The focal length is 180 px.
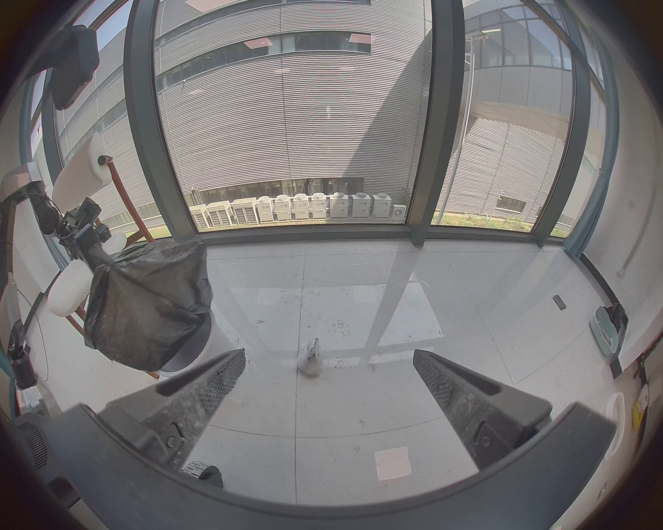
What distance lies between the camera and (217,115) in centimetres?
64.5

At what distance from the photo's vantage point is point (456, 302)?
70.6 cm

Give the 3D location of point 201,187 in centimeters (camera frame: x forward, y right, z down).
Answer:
(88.5, -77.8, -47.0)

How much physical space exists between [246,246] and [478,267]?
4.577 feet

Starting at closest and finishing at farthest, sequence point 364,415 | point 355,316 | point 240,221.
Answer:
point 364,415 < point 355,316 < point 240,221

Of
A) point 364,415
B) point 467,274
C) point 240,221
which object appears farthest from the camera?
point 240,221

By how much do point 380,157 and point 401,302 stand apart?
0.740 m

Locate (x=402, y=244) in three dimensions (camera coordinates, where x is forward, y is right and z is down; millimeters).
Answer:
(1015, 428, -124)

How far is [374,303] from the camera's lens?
722mm

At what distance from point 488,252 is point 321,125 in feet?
4.230

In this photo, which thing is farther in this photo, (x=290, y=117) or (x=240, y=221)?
(x=240, y=221)

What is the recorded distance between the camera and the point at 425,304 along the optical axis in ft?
2.316

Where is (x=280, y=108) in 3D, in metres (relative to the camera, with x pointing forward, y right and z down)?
(0.669, -0.236, -0.755)

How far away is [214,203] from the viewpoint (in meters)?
0.957

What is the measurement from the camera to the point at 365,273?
84.9cm

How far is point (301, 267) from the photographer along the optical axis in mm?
883

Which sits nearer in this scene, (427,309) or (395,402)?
(395,402)

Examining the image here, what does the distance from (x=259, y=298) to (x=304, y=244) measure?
417 mm

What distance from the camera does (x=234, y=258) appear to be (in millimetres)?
941

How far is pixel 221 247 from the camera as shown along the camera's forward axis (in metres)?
1.019

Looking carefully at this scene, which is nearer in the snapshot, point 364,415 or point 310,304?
point 364,415

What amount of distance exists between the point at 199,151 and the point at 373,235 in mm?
1115

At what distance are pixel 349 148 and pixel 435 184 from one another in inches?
18.46
